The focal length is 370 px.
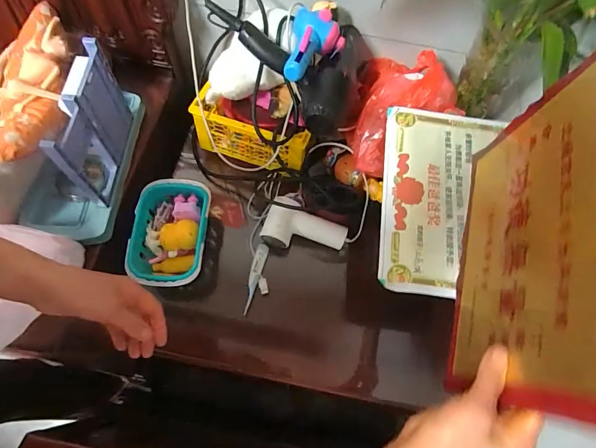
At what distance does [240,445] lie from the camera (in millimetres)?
849

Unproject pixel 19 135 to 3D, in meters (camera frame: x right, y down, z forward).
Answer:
(-0.416, -0.132, 0.558)

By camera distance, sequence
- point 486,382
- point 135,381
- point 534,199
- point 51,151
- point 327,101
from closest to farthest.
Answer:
point 486,382 < point 534,199 < point 51,151 < point 327,101 < point 135,381

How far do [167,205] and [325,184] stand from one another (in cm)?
29.1

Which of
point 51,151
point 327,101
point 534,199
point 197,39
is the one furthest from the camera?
point 197,39

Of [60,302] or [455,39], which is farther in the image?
[455,39]

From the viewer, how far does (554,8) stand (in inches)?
18.88

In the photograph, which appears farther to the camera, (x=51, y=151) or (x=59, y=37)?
(x=59, y=37)

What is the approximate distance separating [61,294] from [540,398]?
436 mm

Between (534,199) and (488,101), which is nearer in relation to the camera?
(534,199)

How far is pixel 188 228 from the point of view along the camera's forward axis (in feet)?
2.15

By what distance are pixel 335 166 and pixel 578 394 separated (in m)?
0.51

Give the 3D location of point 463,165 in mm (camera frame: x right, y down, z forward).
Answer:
(253, -89, 572)

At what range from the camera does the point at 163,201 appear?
671 millimetres

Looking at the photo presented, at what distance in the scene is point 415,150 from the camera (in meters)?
0.58

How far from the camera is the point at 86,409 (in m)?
0.80

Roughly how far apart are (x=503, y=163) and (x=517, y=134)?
33 millimetres

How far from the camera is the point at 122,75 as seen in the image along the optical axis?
82.5cm

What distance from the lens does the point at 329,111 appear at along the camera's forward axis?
2.049 feet

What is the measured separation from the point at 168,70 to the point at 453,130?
59.5cm

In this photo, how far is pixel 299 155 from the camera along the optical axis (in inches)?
26.37

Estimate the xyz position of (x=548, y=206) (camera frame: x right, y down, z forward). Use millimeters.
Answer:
(221, -15, 330)

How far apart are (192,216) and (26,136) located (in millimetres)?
269
